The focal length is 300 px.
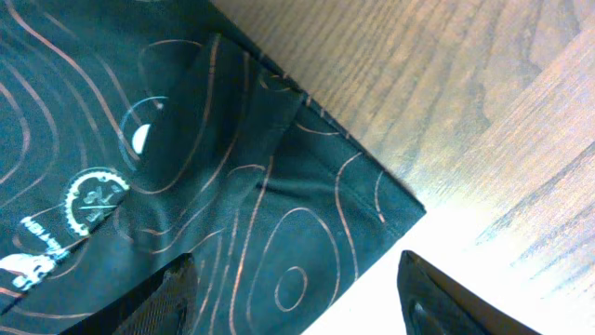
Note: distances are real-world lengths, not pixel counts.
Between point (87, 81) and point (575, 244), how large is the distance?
275mm

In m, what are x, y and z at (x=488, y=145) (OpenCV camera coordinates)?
(0.102, -0.011, 0.157)

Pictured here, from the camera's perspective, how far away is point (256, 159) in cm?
16.0

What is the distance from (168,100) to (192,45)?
0.03 metres

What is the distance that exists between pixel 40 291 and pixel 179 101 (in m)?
0.14

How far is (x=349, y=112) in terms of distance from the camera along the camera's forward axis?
0.515 ft

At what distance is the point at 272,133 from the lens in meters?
0.16

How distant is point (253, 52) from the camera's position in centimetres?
15.4

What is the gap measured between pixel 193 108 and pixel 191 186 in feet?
0.14

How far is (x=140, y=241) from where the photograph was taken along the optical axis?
167 mm

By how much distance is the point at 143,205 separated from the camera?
0.540 feet

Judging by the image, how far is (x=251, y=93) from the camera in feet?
0.51

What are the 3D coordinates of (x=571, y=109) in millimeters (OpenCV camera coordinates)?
(143, -29, 154)

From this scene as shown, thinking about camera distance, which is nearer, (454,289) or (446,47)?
(454,289)

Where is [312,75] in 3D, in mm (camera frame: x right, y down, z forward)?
(9, -46, 155)

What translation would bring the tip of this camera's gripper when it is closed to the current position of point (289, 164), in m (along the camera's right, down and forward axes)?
(-0.003, -0.036, 0.065)

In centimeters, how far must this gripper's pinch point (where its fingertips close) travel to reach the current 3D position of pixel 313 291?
8.2

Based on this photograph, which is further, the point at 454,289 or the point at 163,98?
the point at 163,98

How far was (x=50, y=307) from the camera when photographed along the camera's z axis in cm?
17.3

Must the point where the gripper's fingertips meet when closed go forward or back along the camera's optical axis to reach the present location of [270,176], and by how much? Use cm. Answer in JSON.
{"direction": "forward", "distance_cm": 6.6}

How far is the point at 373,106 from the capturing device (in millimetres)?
156

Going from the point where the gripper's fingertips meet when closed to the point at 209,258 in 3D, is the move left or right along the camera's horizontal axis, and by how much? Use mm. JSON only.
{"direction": "left", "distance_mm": 47}

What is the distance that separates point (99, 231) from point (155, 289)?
12.3 cm

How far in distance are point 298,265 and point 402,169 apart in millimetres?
76

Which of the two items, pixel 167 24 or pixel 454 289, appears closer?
pixel 454 289
